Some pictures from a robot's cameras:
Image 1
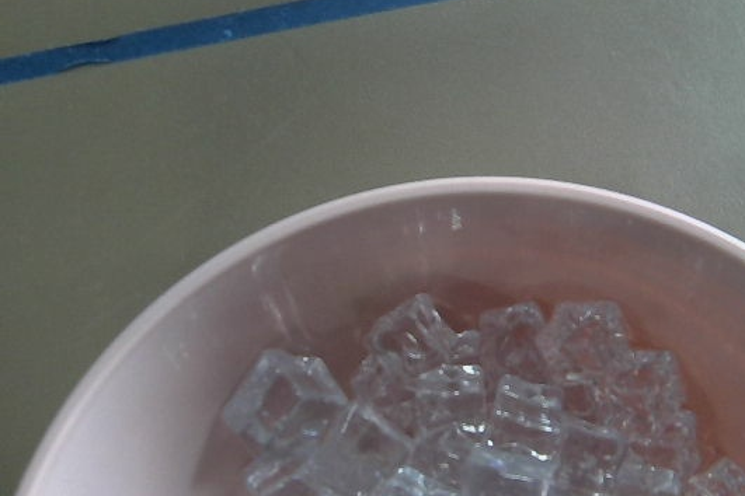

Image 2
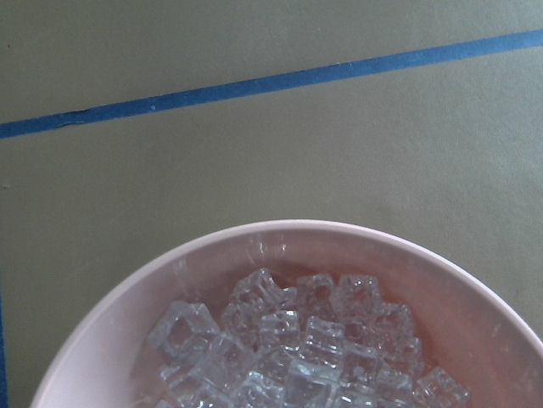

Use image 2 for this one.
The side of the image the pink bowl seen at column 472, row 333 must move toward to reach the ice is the left.
